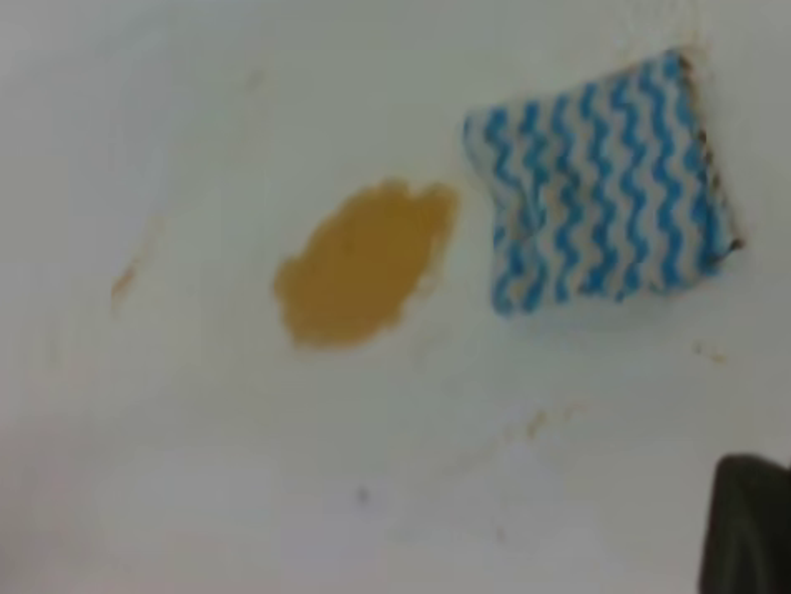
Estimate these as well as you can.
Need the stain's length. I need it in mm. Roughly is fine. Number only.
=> 96
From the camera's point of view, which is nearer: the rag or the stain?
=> rag
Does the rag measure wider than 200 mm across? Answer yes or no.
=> No.
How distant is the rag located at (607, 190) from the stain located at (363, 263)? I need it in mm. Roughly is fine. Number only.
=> 121
